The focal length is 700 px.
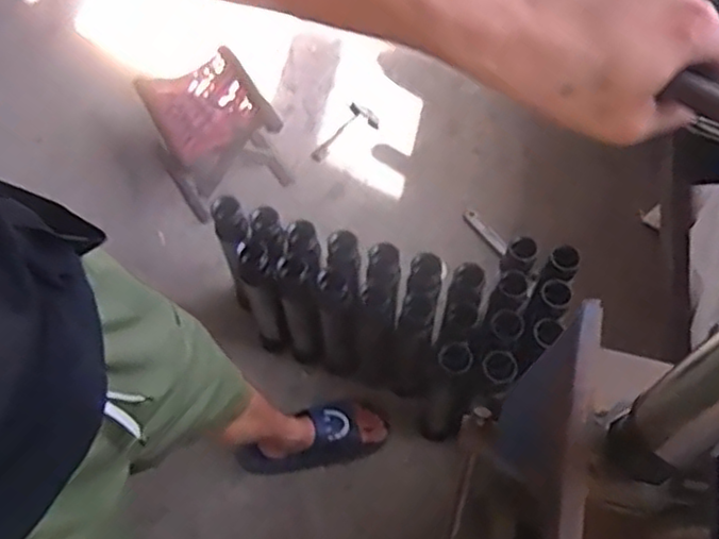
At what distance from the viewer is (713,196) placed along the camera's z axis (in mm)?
1478

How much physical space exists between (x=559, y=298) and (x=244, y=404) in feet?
1.861

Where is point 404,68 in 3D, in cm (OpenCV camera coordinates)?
(12.6, -55.6, 193.5)

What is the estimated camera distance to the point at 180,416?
0.788 m

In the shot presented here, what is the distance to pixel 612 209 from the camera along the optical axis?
1.650 meters

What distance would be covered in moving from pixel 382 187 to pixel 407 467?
0.713m

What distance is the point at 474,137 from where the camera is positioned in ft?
5.930

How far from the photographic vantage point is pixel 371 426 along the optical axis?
56.99 inches

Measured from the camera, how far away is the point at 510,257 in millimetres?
1230

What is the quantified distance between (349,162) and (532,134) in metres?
0.476

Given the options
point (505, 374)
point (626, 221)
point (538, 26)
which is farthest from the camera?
point (626, 221)

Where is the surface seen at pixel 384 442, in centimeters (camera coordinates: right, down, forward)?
(5.2, 35.9, 144.3)

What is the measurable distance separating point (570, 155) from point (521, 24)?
4.790 feet

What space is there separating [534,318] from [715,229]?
53.8 cm

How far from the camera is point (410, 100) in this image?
74.90 inches

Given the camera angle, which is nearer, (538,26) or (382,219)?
(538,26)

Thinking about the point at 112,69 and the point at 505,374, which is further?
the point at 112,69

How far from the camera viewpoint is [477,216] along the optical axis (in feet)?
5.667

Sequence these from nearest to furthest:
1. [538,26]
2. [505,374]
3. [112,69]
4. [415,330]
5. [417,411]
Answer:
[538,26]
[505,374]
[415,330]
[417,411]
[112,69]

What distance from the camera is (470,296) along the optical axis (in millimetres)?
1208

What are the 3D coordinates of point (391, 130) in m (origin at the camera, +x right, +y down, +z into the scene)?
(0.087, -0.370, 1.857)

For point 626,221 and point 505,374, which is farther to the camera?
point 626,221

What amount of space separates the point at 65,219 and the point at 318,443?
33.78 inches
